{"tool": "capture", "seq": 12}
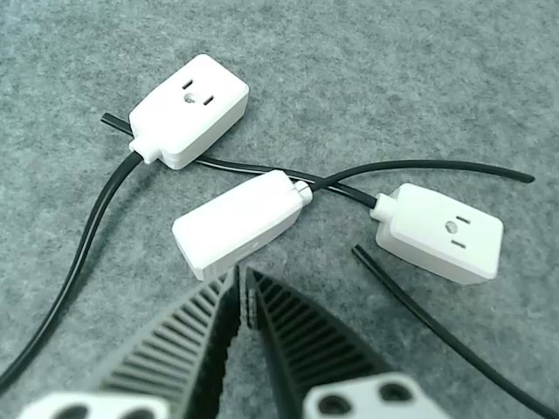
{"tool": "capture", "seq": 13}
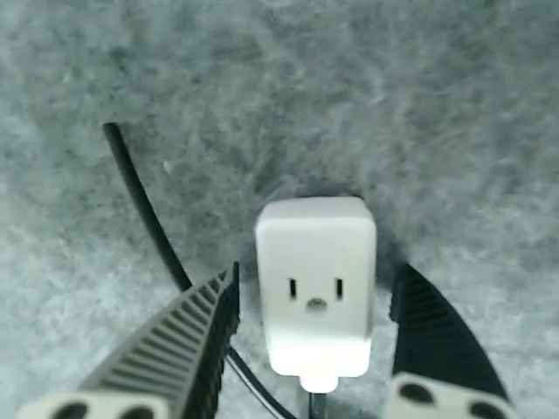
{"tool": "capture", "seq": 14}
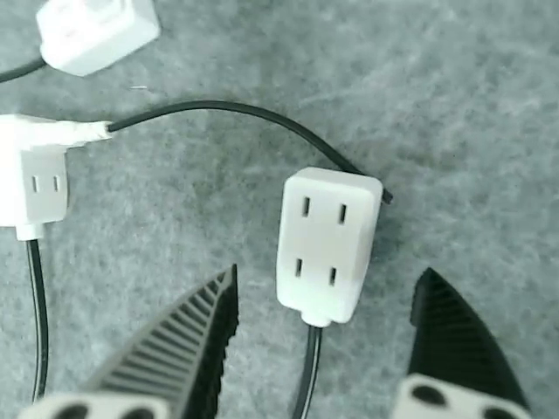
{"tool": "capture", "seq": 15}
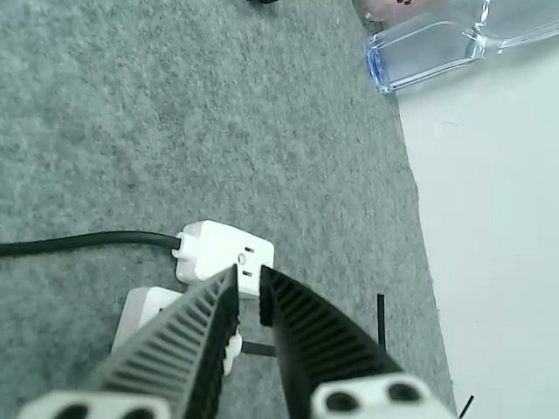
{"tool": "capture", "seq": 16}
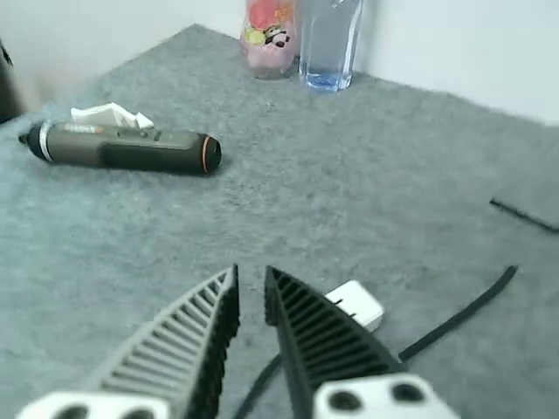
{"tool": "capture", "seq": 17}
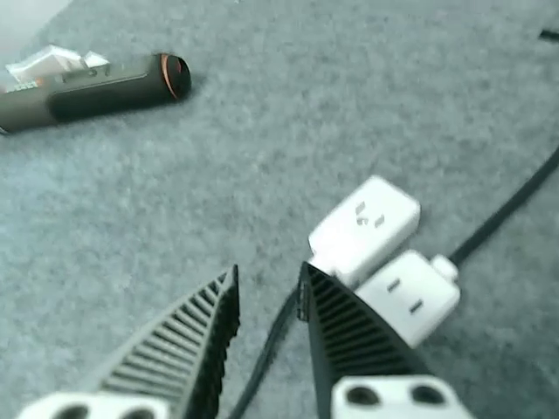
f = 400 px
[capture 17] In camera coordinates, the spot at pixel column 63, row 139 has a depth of 245 mm.
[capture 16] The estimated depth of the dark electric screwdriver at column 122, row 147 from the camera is 329 mm.
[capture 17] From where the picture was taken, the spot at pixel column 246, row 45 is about 248 mm away.
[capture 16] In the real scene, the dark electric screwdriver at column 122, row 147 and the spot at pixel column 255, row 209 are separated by 128 mm, point to point.
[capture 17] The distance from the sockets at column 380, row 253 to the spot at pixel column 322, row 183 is 47 mm.
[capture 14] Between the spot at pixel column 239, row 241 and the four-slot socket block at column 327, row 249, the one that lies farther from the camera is the spot at pixel column 239, row 241.
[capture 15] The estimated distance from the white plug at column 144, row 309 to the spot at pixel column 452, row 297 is 390 mm.
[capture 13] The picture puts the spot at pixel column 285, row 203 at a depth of 123 mm.
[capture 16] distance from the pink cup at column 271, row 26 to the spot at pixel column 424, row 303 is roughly 320 mm
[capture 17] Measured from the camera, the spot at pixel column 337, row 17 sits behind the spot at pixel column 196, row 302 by 142 mm.
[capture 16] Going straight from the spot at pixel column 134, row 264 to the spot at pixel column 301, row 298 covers 183 mm.
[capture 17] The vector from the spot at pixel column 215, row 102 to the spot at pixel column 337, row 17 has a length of 98 mm.
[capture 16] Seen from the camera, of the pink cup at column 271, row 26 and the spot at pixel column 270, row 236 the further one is the pink cup at column 271, row 26.
